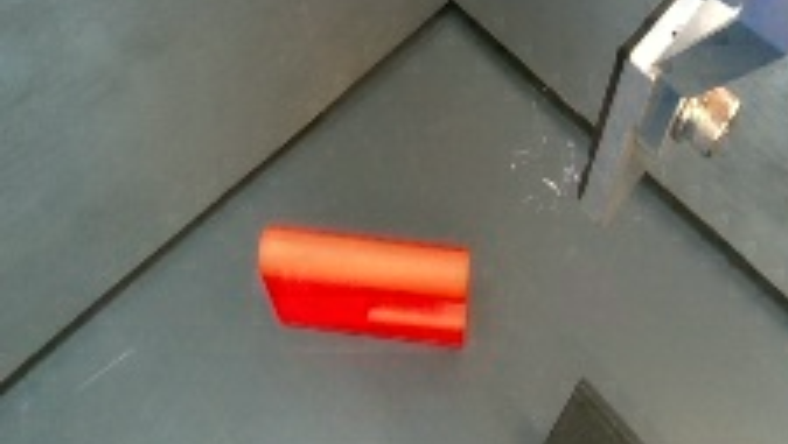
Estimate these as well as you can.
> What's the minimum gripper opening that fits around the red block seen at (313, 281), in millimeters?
51 millimeters wide.
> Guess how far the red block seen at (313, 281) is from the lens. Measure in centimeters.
Depth: 26.2 centimeters.
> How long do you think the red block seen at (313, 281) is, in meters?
0.100 meters, roughly.
